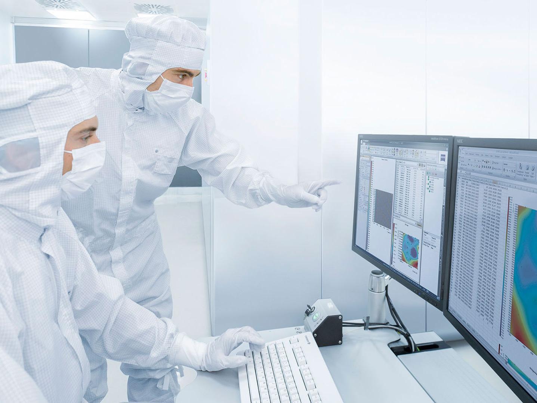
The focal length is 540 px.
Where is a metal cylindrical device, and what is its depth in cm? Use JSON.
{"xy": [377, 297], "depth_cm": 143.0}
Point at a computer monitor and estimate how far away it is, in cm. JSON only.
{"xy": [404, 208], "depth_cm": 132.0}
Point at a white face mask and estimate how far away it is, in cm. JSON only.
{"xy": [83, 169], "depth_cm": 115.9}
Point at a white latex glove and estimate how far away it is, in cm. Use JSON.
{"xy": [214, 350], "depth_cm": 121.7}
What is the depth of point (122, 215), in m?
1.554
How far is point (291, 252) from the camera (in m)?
1.885
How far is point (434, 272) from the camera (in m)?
1.215
